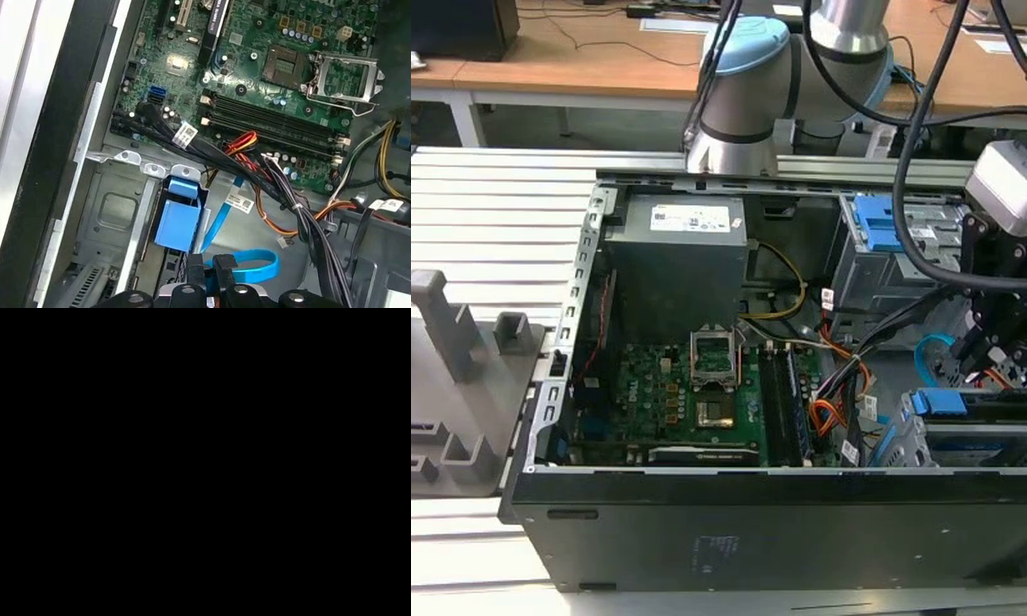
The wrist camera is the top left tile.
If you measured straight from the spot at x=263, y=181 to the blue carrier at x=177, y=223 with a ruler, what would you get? approx. 114mm
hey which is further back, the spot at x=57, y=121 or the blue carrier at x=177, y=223 the blue carrier at x=177, y=223
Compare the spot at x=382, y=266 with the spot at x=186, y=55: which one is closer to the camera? the spot at x=382, y=266
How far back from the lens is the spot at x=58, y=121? approx. 157mm
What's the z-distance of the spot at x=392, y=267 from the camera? approx. 239mm
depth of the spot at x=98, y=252 approx. 323mm
